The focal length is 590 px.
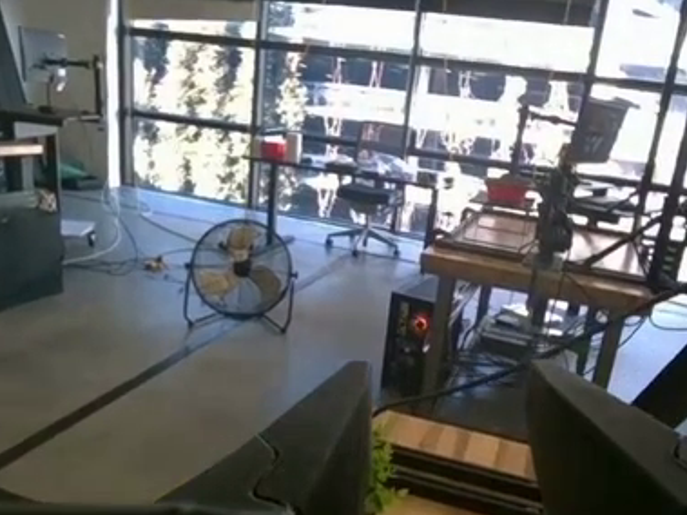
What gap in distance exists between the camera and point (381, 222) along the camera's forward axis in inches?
191.16

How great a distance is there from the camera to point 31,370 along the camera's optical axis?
2625mm

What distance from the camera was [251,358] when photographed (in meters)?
2.937

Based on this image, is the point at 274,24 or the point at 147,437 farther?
the point at 274,24

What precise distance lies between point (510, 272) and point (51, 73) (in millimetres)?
3243

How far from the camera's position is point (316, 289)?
4.009 m

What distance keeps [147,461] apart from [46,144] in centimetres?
232.2

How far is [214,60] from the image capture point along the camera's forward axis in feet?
16.800

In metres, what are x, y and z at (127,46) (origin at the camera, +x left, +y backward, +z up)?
(1.846, -5.358, 1.821)

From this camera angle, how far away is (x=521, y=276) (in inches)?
72.55

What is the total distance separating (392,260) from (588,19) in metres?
2.325

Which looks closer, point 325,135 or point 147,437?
point 147,437

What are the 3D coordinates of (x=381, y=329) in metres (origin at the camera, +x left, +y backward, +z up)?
(-0.230, -3.440, -0.423)

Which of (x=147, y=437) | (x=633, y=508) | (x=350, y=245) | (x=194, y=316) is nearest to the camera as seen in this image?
(x=633, y=508)

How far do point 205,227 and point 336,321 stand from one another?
6.003 ft

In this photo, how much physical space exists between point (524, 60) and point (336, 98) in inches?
58.91

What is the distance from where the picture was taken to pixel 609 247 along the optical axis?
2.086m

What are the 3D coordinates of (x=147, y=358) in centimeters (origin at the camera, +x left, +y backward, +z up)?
(91.2, -284.4, -47.6)

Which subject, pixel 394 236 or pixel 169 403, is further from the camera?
pixel 394 236

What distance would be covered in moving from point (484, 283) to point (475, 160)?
9.078ft

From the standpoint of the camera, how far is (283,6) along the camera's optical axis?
4.837 m

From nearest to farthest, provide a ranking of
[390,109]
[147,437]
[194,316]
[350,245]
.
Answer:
[147,437], [194,316], [390,109], [350,245]

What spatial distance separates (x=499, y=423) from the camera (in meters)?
2.383
